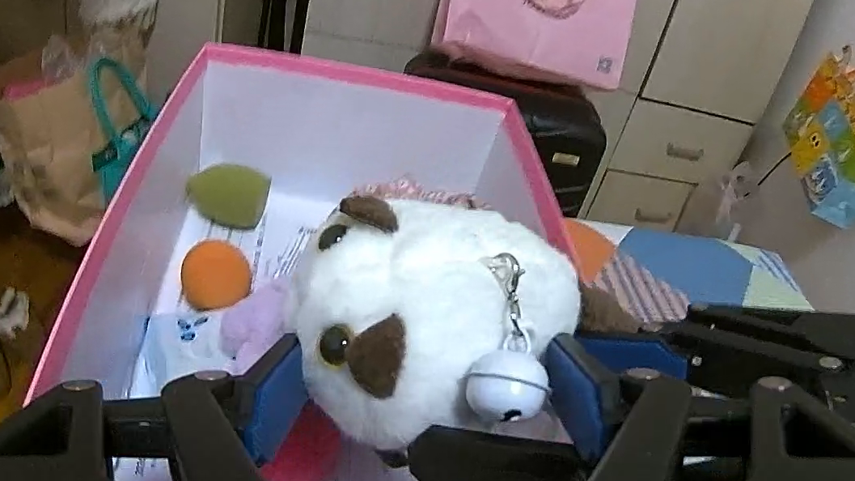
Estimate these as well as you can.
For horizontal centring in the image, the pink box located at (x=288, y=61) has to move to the right.
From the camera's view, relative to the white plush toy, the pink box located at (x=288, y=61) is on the left.
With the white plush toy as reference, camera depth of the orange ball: farther.
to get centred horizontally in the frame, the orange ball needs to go right.
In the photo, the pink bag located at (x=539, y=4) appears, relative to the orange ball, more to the right.
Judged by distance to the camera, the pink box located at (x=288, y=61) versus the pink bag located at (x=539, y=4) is closer.
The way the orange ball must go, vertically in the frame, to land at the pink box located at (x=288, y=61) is up.
